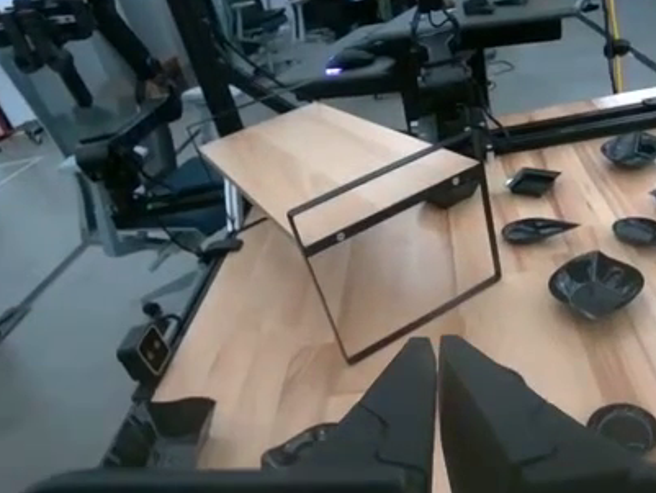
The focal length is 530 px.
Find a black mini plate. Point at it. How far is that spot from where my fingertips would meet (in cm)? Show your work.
Where the fingertips would meet: at (439, 358), depth ≈ 10.9 cm
Black mini plate: at (530, 182), depth ≈ 75.8 cm
Forward = object depth - fingertip depth = 75.8 - 10.9 = 64.9 cm
Right of the fingertips ≈ 19.4 cm
Down from the fingertips ≈ -14.1 cm
Straight-line distance = sqrt(forward^2 + right^2 + down^2) = sqrt(64.9^2 + 19.4^2 + (-14.1)^2) = 69.2 cm
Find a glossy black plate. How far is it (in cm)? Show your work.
Location: (596, 282)
Edge pixels: (566, 264), (627, 303)
Span in pixels = sqrt((627 - 566)^2 + (303 - 264)^2) = 72 px
True span ≈ 7.5 cm
Depth = focal length * true span / span in pixels = 530 * 7.5 / 72 = 55.2 cm
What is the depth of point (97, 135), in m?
0.924
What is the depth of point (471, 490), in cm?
7.9
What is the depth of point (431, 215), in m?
0.756
